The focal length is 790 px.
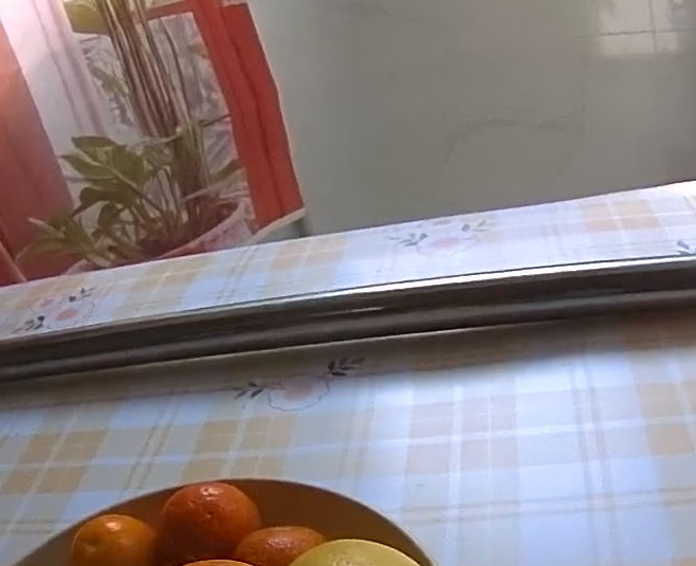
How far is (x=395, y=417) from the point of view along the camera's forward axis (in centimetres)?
35.7

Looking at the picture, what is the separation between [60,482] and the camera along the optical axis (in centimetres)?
36.3

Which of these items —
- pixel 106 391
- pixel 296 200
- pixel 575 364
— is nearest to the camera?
pixel 575 364

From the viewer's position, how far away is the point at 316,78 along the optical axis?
1433 millimetres

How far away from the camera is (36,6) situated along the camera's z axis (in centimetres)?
99.4

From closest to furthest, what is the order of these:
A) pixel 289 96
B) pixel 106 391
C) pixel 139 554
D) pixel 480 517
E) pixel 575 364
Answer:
pixel 139 554
pixel 480 517
pixel 575 364
pixel 106 391
pixel 289 96

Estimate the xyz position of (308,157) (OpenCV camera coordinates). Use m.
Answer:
(-0.071, -0.242, 1.509)

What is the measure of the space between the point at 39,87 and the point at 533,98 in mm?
859

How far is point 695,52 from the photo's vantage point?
4.359 ft

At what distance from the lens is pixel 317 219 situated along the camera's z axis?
156.6 centimetres

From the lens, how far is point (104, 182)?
1123 millimetres

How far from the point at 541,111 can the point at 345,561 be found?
1325 millimetres

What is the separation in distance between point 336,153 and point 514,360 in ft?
3.82

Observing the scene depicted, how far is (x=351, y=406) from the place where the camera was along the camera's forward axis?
371 millimetres

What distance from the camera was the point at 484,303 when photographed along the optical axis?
0.39 m

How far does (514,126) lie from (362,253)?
1.02m

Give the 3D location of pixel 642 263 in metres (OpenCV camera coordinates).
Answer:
(0.147, -0.014, 0.377)

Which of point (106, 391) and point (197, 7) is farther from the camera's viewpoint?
point (197, 7)

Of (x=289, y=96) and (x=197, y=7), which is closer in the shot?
(x=197, y=7)

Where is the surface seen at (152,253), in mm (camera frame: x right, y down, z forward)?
(-297, -49, 1194)

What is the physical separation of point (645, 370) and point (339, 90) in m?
1.17

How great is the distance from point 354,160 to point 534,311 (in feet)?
3.76

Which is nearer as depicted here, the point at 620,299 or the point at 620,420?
the point at 620,420
